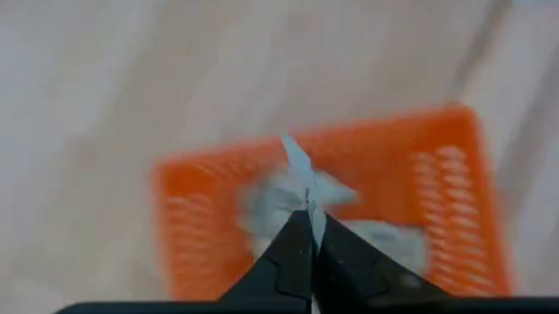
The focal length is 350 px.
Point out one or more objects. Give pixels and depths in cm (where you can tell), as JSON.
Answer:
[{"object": "orange tray", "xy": [444, 157], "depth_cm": 17.9}, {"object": "Stevia sachet", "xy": [300, 166]}]

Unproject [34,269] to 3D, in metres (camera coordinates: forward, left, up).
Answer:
(0.211, 0.151, -0.069)

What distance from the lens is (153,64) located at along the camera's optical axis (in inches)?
8.65

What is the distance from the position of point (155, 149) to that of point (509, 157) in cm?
21.7

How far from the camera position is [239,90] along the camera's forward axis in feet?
0.716

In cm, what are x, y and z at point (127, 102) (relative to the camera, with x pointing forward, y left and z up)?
(21.8, 9.5, 3.4)

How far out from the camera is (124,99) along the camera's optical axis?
0.716 ft

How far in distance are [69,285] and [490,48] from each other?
0.298 meters

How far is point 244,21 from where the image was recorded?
22.1 cm

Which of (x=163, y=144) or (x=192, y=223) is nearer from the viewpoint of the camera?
(x=192, y=223)

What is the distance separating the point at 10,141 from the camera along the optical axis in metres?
0.216

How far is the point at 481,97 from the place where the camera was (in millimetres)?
217

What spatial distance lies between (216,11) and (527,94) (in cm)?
20.0

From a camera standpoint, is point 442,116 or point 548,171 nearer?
point 442,116

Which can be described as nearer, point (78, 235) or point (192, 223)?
point (192, 223)

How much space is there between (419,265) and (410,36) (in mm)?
139

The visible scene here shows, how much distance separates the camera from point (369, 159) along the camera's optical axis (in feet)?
0.688

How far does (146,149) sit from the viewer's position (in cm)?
21.6
